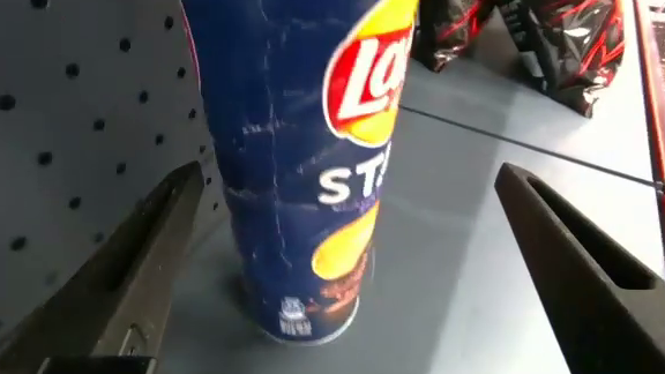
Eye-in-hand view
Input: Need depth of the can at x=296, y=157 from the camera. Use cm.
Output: Looks like 11.0 cm.
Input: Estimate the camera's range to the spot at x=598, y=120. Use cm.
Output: Roughly 37.2 cm from the viewpoint.
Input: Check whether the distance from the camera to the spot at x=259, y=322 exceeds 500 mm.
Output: No
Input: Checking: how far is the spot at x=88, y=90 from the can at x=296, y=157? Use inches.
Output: About 3.7 in apart.
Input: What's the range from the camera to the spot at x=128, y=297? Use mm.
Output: 74 mm or so.
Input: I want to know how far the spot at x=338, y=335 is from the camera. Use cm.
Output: I'd estimate 20.1 cm.
